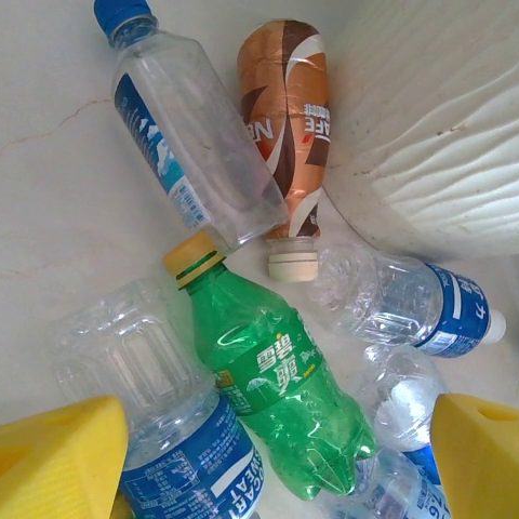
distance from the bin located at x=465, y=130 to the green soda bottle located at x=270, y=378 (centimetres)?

16.2

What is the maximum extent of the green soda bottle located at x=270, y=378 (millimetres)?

164

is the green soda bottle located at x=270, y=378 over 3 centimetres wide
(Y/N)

Y

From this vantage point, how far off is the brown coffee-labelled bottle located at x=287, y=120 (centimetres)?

26.0

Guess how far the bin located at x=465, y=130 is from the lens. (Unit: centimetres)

21.6

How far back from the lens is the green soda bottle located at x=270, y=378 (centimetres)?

21.9

